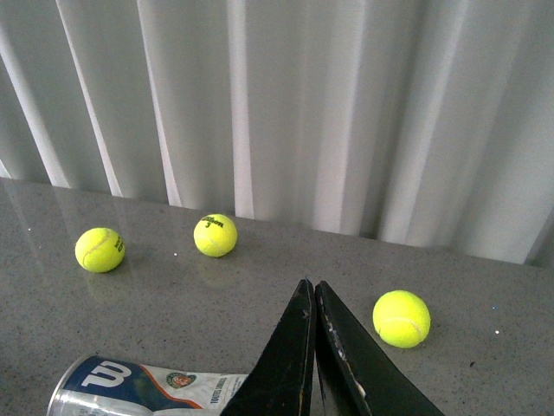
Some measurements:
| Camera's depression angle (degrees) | 31 |
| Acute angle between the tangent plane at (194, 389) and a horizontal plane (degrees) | 32 |
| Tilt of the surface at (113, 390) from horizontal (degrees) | 14 |
